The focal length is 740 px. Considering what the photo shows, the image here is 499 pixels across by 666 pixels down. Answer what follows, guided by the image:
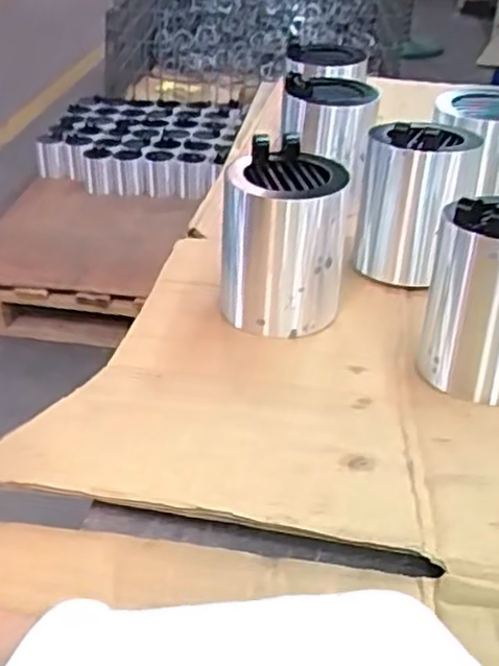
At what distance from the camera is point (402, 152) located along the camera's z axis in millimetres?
570

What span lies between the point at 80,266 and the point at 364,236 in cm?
138.9

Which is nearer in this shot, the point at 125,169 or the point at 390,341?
the point at 390,341

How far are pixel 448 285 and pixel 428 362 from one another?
0.181 ft

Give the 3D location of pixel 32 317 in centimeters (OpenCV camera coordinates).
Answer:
(-54.5, -3.8, 184.1)

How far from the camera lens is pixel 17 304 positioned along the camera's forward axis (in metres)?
1.820

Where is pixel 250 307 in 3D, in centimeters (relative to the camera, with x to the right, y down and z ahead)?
(0.0, -1.9, 54.7)

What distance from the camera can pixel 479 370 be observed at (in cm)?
47.5

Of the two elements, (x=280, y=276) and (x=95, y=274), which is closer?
(x=280, y=276)

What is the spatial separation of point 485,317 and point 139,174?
6.099ft

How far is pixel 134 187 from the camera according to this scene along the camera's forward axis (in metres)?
2.214

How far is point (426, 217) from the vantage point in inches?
23.72

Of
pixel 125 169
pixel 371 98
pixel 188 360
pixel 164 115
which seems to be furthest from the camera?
pixel 164 115

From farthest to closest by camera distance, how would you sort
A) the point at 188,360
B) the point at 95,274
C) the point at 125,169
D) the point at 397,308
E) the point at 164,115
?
the point at 164,115, the point at 125,169, the point at 95,274, the point at 397,308, the point at 188,360

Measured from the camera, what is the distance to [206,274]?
0.631m

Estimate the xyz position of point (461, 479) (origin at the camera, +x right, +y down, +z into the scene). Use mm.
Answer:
(99, 68, 347)

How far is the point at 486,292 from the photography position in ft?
1.489

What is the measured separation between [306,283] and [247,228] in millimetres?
57

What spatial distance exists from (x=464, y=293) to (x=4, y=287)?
1.534 meters

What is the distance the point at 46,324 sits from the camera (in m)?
1.844

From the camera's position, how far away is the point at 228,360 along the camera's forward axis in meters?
0.510

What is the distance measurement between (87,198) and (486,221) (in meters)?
1.961

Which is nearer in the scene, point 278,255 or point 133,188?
point 278,255
